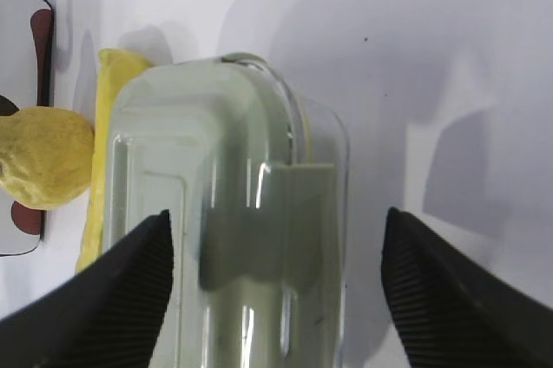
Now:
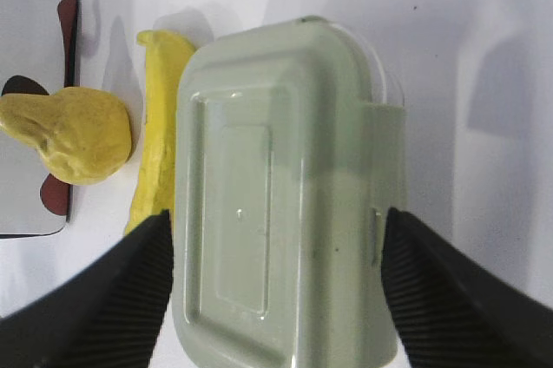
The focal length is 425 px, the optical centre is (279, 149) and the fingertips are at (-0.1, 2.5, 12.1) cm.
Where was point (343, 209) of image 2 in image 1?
[252, 290]
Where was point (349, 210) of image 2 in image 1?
[259, 292]
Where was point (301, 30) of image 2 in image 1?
[217, 73]
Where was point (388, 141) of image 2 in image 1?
[308, 208]
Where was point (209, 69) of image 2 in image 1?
[131, 109]
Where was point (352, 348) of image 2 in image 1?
out of view
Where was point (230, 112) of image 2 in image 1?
[150, 158]
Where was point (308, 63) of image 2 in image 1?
[219, 113]
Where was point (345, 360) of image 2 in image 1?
out of view
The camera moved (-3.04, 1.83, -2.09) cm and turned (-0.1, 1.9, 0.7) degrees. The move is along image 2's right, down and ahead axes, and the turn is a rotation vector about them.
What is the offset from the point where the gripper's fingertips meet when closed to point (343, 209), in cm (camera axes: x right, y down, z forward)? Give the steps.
Match in image 1: (252, 290)
Lens distortion: small
Without the rotation = (252, 290) rotated by (0.1, -1.9, -0.7) degrees = (240, 290)
Parallax in x = 240 − 343 = -103 px
Pixels from centre = 240 − 279 = -39 px
Depth = (focal length × move right − pixels from centre × move ahead) ÷ parallax = (425 × (-3.04) − (-39) × (-2.09)) ÷ (-103) = (-1292 − 81.51) ÷ (-103) = -1373.51 ÷ (-103) = 13.3 cm
Right of the camera = (x − centre x) × depth ÷ focal length = (343 − 279) × 13.3 ÷ 425 = 2.0 cm
Down from the camera = (y − centre y) × depth ÷ focal length = (209 − 149) × 13.3 ÷ 425 = 1.9 cm
From the fingertips = (right, down, depth) − fingertips = (2.0, 1.9, 13.3) − (-0.1, 2.5, 12.1) = (2.1, -0.6, 1.2) cm
Between the fingers? maybe
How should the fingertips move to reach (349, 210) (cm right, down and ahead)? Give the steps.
Match in image 1: (259, 292)
Lens distortion: small
Without the rotation = (259, 292) rotated by (0.1, -1.9, -0.7) degrees = (247, 292)
Parallax in x = 247 − 349 = -102 px
Pixels from centre = 247 − 279 = -32 px
Depth = (focal length × move right − pixels from centre × move ahead) ÷ parallax = (425 × (-3.04) − (-32) × (-2.09)) ÷ (-102) = (-1292 − 66.88) ÷ (-102) = -1358.88 ÷ (-102) = 13.3 cm
Right of the camera = (x − centre x) × depth ÷ focal length = (349 − 279) × 13.3 ÷ 425 = 2.2 cm
Down from the camera = (y − centre y) × depth ÷ focal length = (210 − 149) × 13.3 ÷ 425 = 1.9 cm
From the fingertips = (right, down, depth) − fingertips = (2.2, 1.9, 13.3) − (-0.1, 2.5, 12.1) = (2.3, -0.6, 1.2) cm
Between the fingers? maybe
